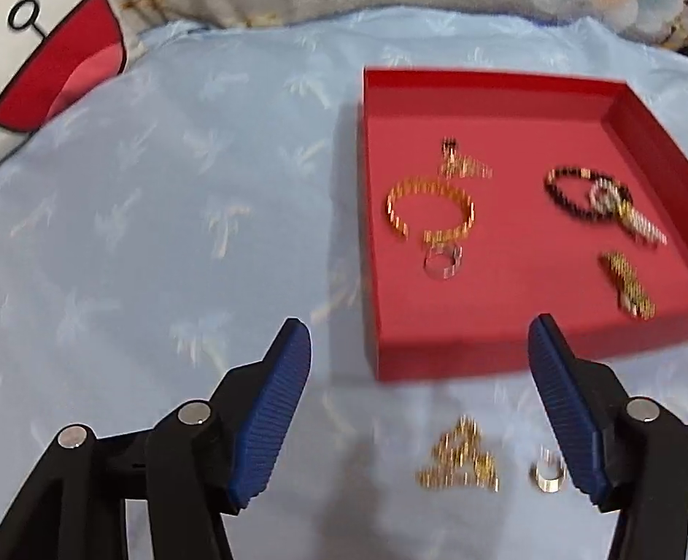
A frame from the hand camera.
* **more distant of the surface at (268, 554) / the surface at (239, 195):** The surface at (239, 195)
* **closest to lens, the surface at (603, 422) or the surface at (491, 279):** The surface at (603, 422)
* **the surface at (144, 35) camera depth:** 0.47 metres
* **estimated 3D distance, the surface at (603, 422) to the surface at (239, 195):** 0.28 metres
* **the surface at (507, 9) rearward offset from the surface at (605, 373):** 0.34 metres
